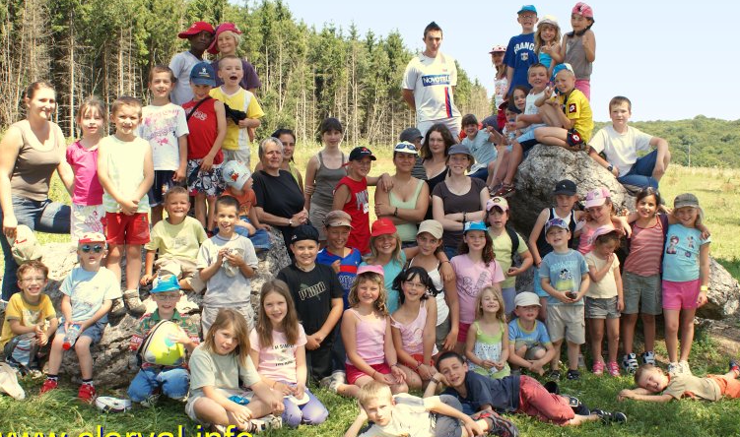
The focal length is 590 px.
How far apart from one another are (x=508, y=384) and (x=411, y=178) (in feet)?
8.23

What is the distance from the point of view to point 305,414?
15.8 ft

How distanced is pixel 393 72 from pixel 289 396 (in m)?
50.5

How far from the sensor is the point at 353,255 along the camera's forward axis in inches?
235

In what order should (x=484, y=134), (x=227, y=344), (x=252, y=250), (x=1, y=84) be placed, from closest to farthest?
(x=227, y=344) < (x=252, y=250) < (x=484, y=134) < (x=1, y=84)

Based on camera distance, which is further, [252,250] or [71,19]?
[71,19]

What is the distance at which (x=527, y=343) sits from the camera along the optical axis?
5.91m

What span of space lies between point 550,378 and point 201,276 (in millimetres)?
3525

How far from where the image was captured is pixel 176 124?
6.11m

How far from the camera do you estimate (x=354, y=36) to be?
52711mm

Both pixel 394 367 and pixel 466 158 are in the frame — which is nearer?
pixel 394 367

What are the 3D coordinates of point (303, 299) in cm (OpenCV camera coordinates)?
(-61, 75, 547)

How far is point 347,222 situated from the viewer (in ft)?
18.9

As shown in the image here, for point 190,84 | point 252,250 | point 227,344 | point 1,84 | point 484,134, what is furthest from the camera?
point 1,84

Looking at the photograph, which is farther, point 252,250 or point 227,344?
point 252,250

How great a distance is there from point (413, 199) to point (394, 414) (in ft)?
8.28

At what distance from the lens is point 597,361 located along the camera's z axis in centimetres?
623

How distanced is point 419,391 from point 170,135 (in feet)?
11.7

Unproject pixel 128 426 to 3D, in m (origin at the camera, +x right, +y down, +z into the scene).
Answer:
(-1.88, 1.62, 4.61)

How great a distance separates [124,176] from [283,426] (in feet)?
8.83

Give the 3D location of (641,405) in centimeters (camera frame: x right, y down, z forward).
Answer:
(244, 168, 528)

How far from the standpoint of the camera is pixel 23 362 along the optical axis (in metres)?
5.44

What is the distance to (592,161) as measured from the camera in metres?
7.09
